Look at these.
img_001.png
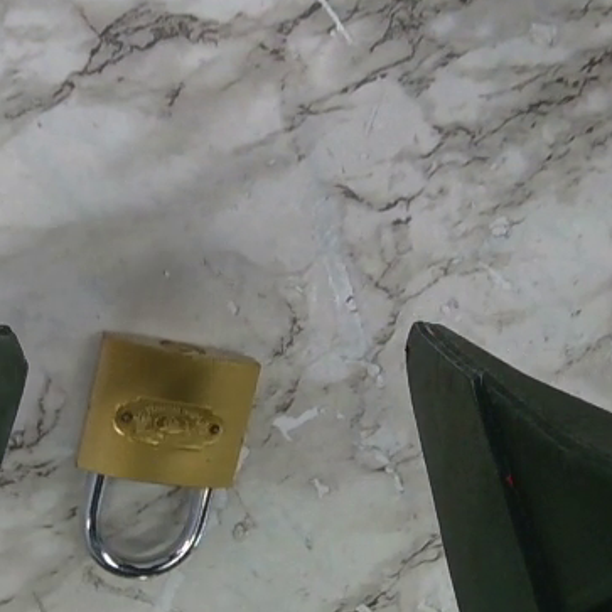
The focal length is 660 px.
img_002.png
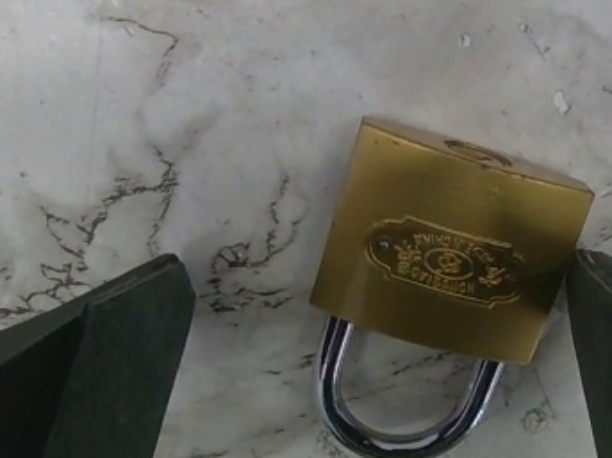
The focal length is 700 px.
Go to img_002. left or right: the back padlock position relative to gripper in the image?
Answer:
right
